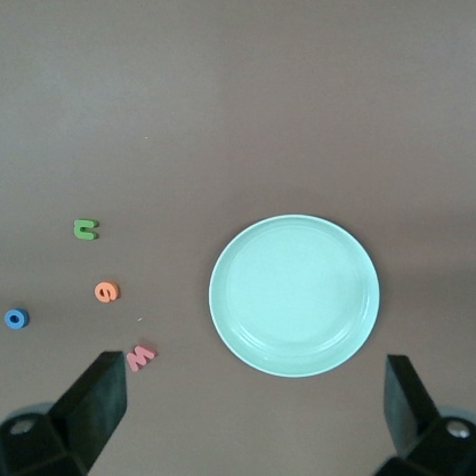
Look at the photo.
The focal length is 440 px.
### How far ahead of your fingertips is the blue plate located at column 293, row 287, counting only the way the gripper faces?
The blue plate located at column 293, row 287 is 364 millimeters ahead.

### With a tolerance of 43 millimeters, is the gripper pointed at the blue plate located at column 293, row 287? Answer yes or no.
No.

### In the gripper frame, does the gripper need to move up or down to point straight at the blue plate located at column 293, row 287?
It's down in the gripper's frame.

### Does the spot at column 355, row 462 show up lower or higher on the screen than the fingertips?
The spot at column 355, row 462 is lower in the photo.

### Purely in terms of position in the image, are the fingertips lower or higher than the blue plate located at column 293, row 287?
In the image, the fingertips appear lower than the blue plate located at column 293, row 287.

